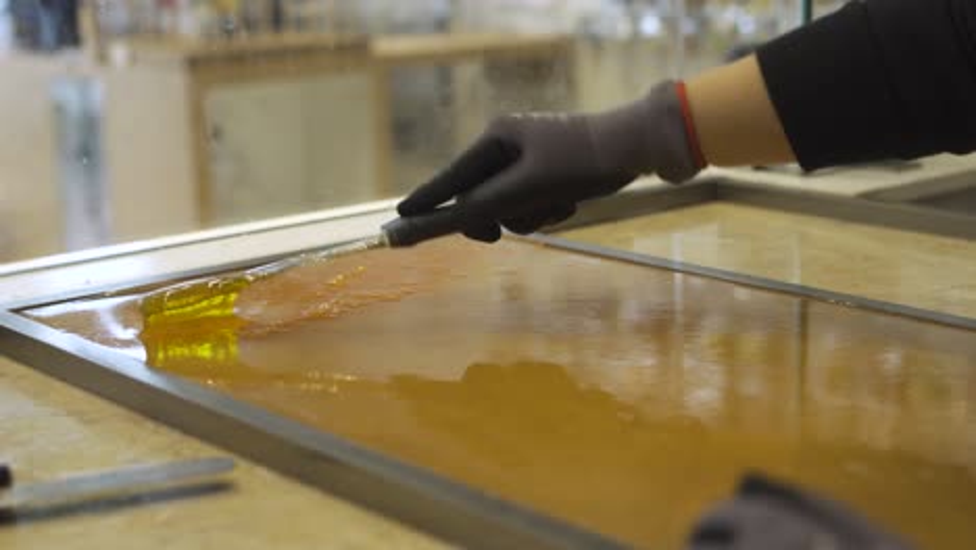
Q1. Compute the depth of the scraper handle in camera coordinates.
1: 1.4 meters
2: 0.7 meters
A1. 1

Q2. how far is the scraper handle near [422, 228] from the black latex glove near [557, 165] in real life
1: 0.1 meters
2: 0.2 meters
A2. 1

